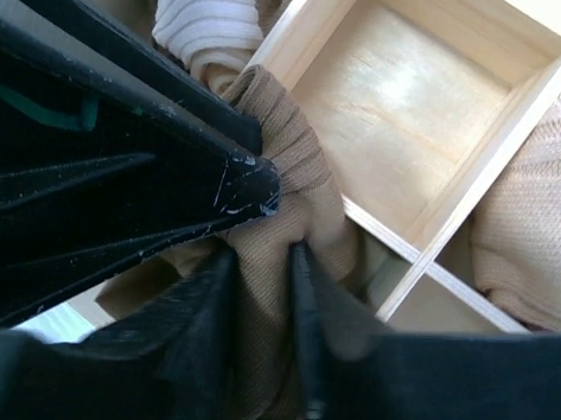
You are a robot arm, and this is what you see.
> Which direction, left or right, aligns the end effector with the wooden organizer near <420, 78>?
right
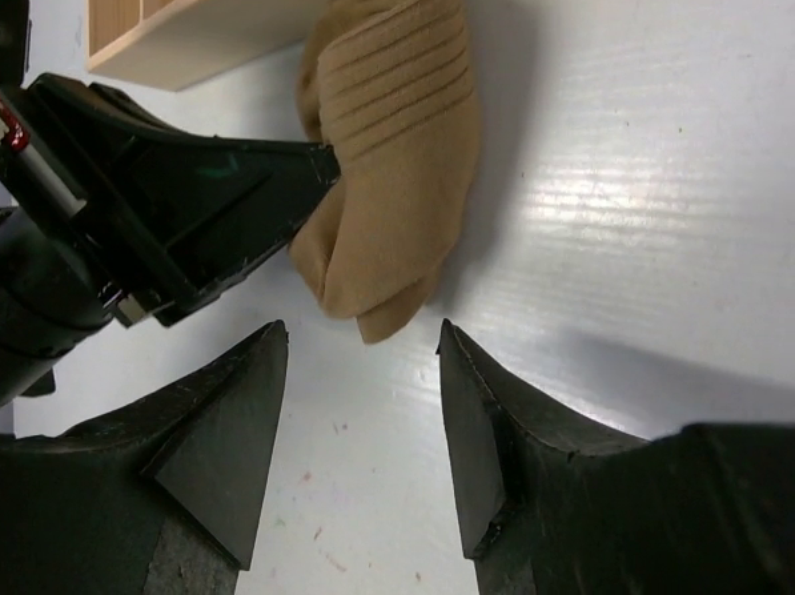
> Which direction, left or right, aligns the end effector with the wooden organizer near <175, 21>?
left
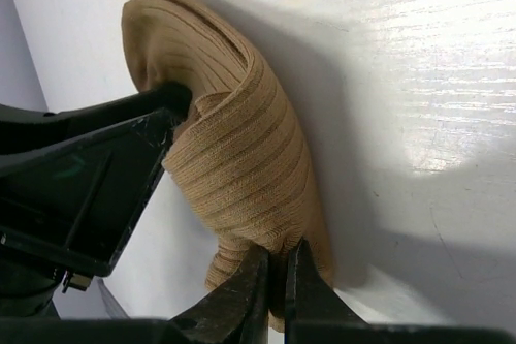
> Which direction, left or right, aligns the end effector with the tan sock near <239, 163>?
left
